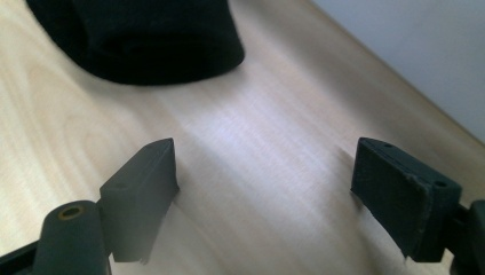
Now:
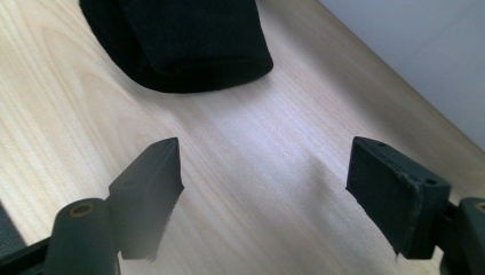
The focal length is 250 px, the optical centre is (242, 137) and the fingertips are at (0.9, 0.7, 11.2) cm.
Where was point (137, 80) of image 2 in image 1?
[89, 69]
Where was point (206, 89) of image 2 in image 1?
[169, 82]
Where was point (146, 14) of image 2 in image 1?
out of view
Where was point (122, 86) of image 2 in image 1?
[75, 79]
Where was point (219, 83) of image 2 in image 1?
[183, 74]
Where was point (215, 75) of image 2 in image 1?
[177, 62]
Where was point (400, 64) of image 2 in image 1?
[390, 54]
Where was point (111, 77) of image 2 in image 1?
[62, 68]
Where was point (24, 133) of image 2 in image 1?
out of view
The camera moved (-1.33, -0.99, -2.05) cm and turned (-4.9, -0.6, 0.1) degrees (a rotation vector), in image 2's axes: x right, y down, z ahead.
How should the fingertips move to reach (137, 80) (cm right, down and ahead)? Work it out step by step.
Same point in image 1: (89, 69)
Lens distortion: small
Without the rotation = (89, 69) rotated by (4.9, 0.6, -0.1) degrees = (88, 46)
Disparity in x = 88 - 137 = -49 px
Pixels from centre = 88 - 242 = -154 px
Depth = (focal length × move right - pixels from centre × move ahead) / disparity = (250 × (-1.33) - (-154) × (-2.05)) / (-49) = (-332.5 - 315.7) / (-49) = -648.2 / (-49) = 13.2 cm
Right of the camera = (x - centre x) × depth / focal length = (137 - 242) × 13.2 / 250 = -5.5 cm
Down from the camera = (y - centre y) × depth / focal length = (80 - 137) × 13.2 / 250 = -3.0 cm
Offset = (right, down, depth) - fingertips = (-5.5, -3.0, 13.2) - (0.9, 0.7, 11.2) = (-6.4, -3.7, 2.0) cm
Would the fingertips close on that exact spot? no
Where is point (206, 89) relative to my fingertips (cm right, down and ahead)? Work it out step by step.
Same point in image 1: (169, 82)
Lens distortion: small
Without the rotation = (169, 82) rotated by (4.9, 0.6, -0.1) degrees = (170, 59)
Disparity in x = 170 - 206 = -36 px
Pixels from centre = 170 - 242 = -72 px
Depth = (focal length × move right - pixels from centre × move ahead) / disparity = (250 × (-1.33) - (-72) × (-2.05)) / (-36) = (-332.5 - 147.6) / (-36) = -480.1 / (-36) = 13.3 cm
Right of the camera = (x - centre x) × depth / focal length = (206 - 242) × 13.3 / 250 = -1.9 cm
Down from the camera = (y - centre y) × depth / focal length = (89 - 137) × 13.3 / 250 = -2.6 cm
Offset = (right, down, depth) - fingertips = (-1.9, -2.6, 13.3) - (0.9, 0.7, 11.2) = (-2.8, -3.3, 2.1) cm
Would the fingertips close on that exact spot? no
